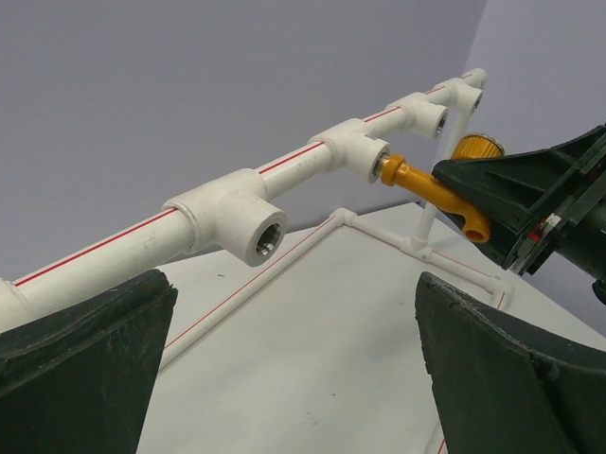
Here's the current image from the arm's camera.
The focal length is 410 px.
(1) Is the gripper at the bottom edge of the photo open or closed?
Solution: Open
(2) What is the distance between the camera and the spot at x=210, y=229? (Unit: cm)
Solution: Maybe 23 cm.
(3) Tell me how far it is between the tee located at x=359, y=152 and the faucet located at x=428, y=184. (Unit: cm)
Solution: My estimate is 6 cm.
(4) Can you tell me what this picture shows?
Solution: A black gripper on the right holds an orange faucet up to a fitting on a white pipe frame with red stripes, while two dark gripper fingers show at the bottom edge.
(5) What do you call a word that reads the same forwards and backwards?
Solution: A palindrome
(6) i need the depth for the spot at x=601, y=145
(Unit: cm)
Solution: 28 cm, roughly.
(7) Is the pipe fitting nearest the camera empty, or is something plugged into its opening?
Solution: The nearest fitting's opening is empty.
